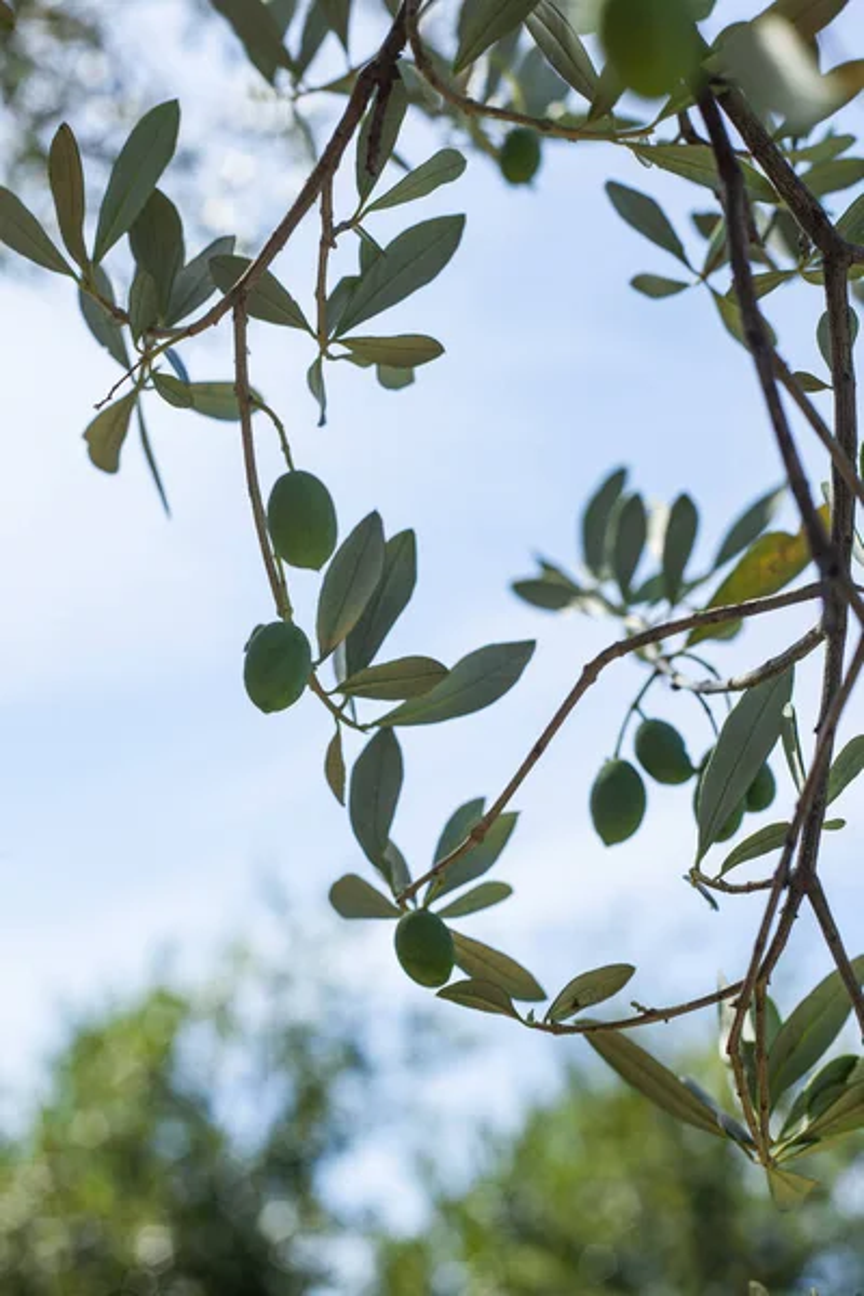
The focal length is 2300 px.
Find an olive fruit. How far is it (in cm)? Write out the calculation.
Position in the image: (303, 521)
Opposite edges: (294, 474), (312, 569)
Span in the image = sqrt((312 - 294)^2 + (569 - 474)^2) = 97 px
True span: about 2.2 cm
Depth = focal length * true span / span in the image = 2300 * 2.2 / 97 = 52.2 cm
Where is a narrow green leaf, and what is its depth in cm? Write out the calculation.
Position in the image: (739, 754)
Opposite edges: (696, 858), (787, 670)
Span in the image = sqrt((787 - 696)^2 + (858 - 670)^2) = 209 px
True span: about 4.8 cm
Depth = focal length * true span / span in the image = 2300 * 4.8 / 209 = 52.8 cm
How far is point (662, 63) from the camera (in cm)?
36.9
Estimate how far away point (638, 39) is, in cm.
36.8
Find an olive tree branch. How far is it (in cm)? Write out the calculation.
Position in the image: (588, 683)
Opposite edges: (398, 895), (817, 584)
Span in the image = sqrt((817 - 398)^2 + (895 - 584)^2) = 522 px
True span: about 11.6 cm
Depth = focal length * true span / span in the image = 2300 * 11.6 / 522 = 51.1 cm
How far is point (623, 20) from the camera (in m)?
0.369
